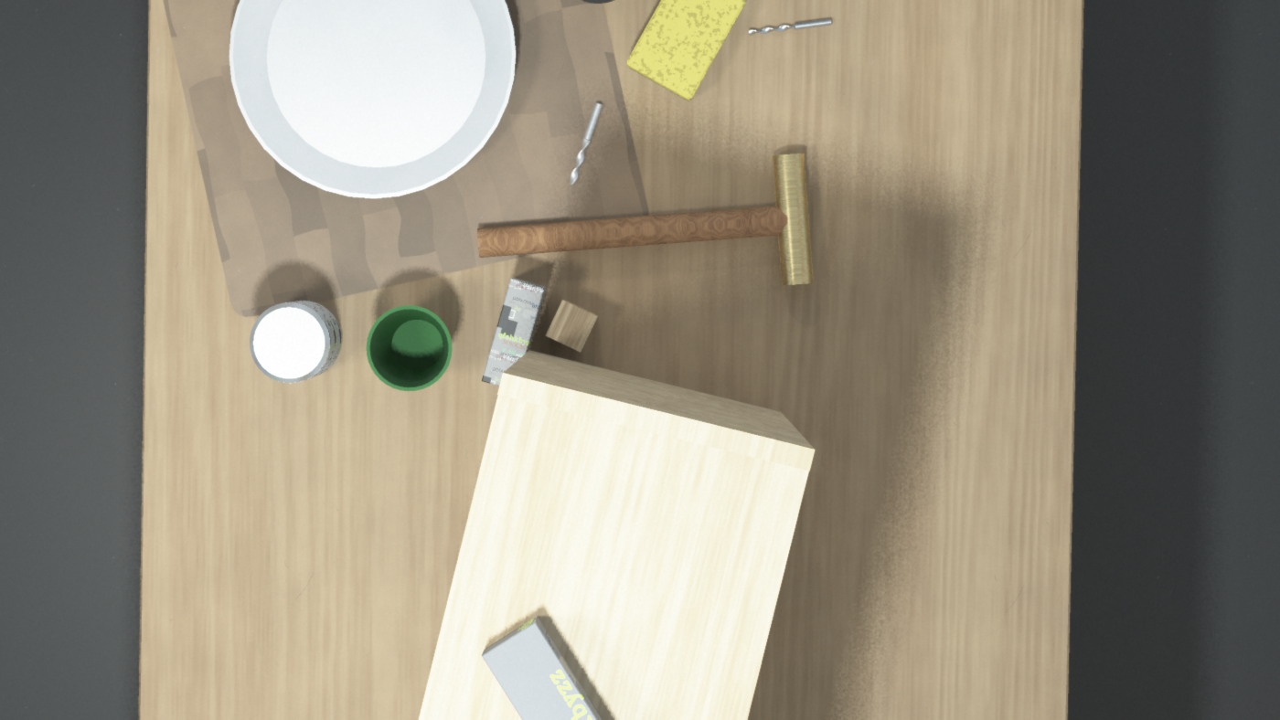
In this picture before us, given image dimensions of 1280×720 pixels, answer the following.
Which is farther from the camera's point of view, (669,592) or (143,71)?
(143,71)

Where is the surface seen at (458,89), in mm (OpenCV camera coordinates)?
(-154, -230, 2928)

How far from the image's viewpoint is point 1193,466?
11.802ft

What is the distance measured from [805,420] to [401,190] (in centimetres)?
39.6

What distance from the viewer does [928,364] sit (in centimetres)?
294.0

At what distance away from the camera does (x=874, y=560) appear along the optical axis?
2945 millimetres

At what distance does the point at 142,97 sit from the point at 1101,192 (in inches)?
39.50

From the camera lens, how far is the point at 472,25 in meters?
2.93

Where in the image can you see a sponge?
[683, 42]

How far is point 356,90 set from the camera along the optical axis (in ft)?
9.61

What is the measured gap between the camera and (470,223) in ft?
9.63

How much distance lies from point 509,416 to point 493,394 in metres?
0.57

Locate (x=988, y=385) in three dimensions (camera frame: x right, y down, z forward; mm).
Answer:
(298, 21, 2940)

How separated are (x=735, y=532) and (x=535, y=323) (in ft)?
1.86

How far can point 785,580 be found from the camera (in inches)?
115.96

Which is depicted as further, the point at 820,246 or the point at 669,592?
the point at 820,246

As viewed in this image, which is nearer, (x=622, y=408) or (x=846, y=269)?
(x=622, y=408)

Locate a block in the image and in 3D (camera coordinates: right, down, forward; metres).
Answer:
(571, 325), at (-0.057, -0.029, 2.897)

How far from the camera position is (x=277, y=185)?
115.53 inches
